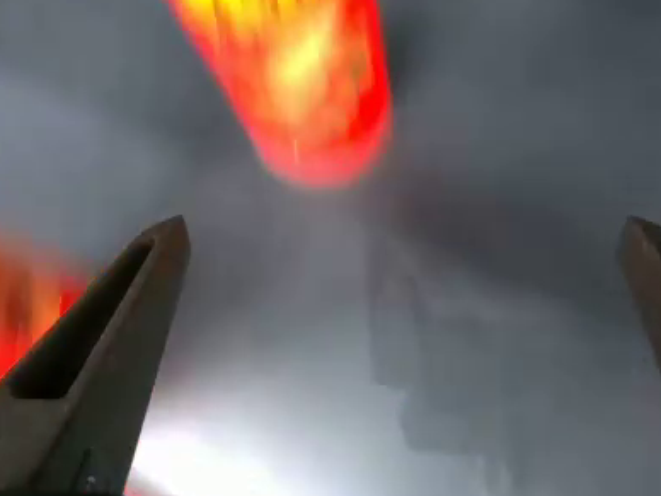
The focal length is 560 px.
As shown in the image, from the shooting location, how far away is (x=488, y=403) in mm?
213

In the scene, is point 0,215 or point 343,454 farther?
point 0,215

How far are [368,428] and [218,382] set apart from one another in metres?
0.064

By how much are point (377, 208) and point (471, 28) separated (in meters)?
0.103

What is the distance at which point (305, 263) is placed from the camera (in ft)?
0.793

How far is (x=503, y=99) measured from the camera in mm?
253

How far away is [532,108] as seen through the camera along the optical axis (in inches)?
9.85

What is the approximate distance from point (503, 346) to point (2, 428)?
18.4cm

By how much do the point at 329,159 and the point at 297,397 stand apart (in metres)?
0.106

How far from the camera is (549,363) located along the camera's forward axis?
21.4 centimetres

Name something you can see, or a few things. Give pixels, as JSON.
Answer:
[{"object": "blurred red cans", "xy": [292, 67]}]

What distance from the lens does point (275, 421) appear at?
0.222m

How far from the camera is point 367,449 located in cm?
21.3

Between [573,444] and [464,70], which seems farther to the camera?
[464,70]

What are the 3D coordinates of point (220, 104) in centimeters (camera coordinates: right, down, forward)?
(-5.3, -6.9, 27.3)

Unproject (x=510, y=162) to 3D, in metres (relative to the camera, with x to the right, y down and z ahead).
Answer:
(0.079, -0.038, 0.243)

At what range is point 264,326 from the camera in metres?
0.235

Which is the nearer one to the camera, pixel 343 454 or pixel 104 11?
pixel 343 454
